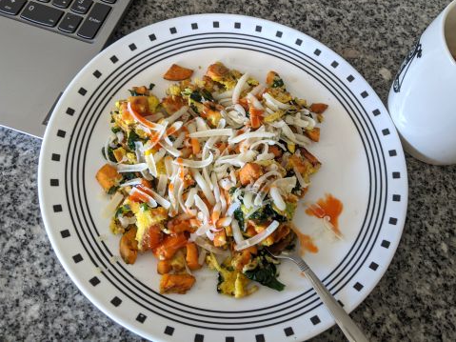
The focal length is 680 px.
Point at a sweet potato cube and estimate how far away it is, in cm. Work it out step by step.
Location: (128, 246)
Edges: (128, 264), (130, 228)
Size in pixels = sqrt((130 - 128)**2 + (264 - 228)**2) = 36 px
True size ~ 2.5 cm
Distance from the camera = focal length * true size / size in pixels = 680 * 2.5 / 36 = 47.2 cm
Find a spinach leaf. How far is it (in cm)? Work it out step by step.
Location: (265, 273)
Edges: (255, 266), (282, 290)
Size in pixels = sqrt((282 - 255)**2 + (290 - 266)**2) = 36 px
True size ~ 2.4 cm
Distance from the camera = focal length * true size / size in pixels = 680 * 2.4 / 36 = 45.3 cm
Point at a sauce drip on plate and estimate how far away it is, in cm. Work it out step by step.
Location: (327, 210)
Edges: (311, 204), (340, 214)
Size in pixels = sqrt((340 - 311)**2 + (214 - 204)**2) = 31 px
True size ~ 2.2 cm
Distance from the camera = focal length * true size / size in pixels = 680 * 2.2 / 31 = 48.3 cm
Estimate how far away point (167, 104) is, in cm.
51.4
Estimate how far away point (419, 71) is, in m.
0.478
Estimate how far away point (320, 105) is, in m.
0.527
